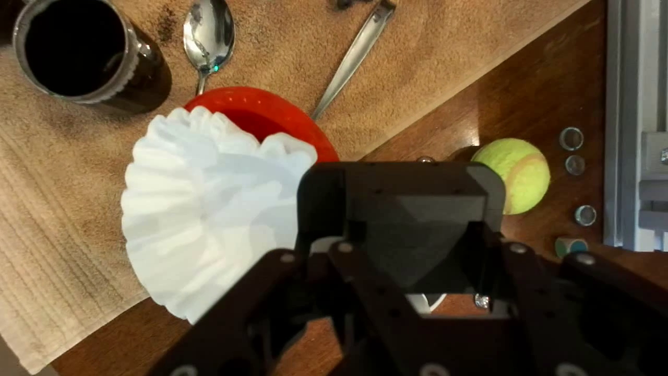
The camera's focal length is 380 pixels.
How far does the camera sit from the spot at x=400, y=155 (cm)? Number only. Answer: 34.9
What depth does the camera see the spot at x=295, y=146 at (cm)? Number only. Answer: 22.1
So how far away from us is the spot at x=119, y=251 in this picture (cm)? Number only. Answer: 33.3
